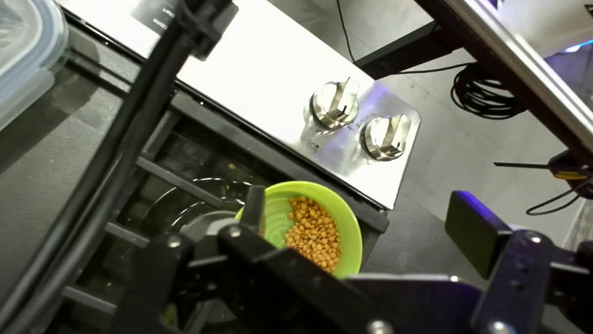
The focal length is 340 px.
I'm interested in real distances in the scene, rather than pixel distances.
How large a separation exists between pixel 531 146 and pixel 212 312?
6.003 feet

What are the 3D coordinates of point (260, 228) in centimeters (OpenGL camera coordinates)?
(-1.4, -2.3, -12.9)

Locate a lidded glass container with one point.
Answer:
(27, 74)

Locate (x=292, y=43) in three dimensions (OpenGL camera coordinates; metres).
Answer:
(-0.005, 0.127, -0.351)

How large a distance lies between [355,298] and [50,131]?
0.984ft

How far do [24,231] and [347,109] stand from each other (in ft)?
0.978

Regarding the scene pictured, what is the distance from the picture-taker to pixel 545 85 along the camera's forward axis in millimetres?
429

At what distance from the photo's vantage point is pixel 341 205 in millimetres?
297

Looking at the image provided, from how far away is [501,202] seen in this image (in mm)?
1634

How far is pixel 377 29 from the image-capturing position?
129.1 cm

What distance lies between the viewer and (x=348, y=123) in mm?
359

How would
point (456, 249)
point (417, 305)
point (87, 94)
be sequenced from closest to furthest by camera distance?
point (417, 305) → point (87, 94) → point (456, 249)

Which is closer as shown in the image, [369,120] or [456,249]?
[369,120]

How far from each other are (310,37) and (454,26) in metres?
0.185

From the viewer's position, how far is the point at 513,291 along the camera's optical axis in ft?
0.273

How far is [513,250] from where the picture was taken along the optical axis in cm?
10.3

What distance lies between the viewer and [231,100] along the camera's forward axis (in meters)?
0.329

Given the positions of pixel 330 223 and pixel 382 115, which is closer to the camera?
pixel 330 223
